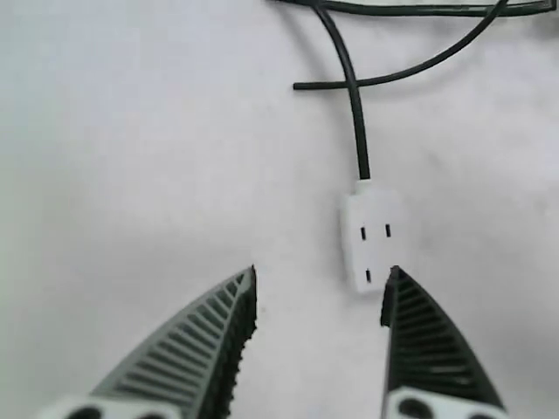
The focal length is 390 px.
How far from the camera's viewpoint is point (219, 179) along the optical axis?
220mm

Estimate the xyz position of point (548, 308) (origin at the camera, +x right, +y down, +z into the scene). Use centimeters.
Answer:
(13.7, 5.1, 20.1)

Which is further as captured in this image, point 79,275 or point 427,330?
point 79,275

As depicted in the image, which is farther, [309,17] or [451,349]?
[309,17]

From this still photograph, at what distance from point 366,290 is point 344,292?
1.2cm

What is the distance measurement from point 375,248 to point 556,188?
91mm

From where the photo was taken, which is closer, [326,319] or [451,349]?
[451,349]

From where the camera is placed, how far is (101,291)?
24.4 cm

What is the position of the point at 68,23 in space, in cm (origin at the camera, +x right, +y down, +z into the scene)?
(-11.7, -10.3, 21.9)

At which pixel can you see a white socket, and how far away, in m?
[373,236], 0.210 m

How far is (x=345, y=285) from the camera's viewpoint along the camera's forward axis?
0.22m

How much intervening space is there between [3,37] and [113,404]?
0.24 m

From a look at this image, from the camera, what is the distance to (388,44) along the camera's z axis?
0.635ft

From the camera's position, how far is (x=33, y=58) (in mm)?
226

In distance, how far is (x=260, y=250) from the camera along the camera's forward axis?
22.2 centimetres

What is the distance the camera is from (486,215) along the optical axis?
0.654 feet

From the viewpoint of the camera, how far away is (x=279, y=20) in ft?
0.66

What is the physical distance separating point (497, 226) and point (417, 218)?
0.04 meters
